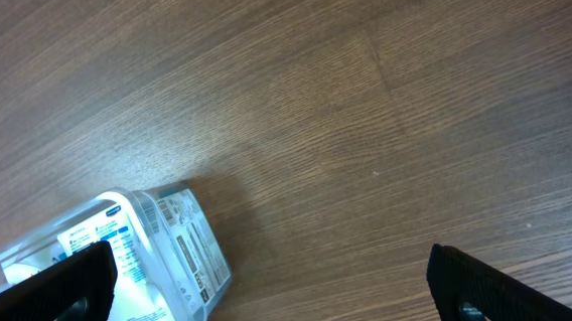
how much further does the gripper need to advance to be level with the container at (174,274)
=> 10.3 centimeters ahead.
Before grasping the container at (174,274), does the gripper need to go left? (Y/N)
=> Y
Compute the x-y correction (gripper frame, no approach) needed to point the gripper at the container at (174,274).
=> Shift 7.7 centimeters left and 11.8 centimeters down.
